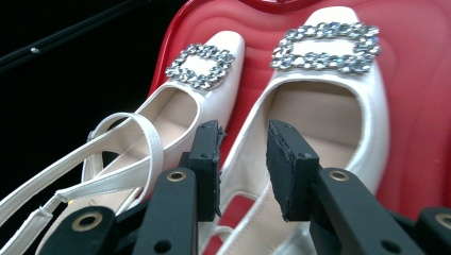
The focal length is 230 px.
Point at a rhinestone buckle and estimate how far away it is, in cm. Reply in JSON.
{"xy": [348, 64], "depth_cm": 12.2}
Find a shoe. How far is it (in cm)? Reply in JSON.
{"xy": [176, 105], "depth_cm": 22.0}
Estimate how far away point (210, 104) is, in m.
0.172
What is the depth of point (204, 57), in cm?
18.7
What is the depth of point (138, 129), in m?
0.200
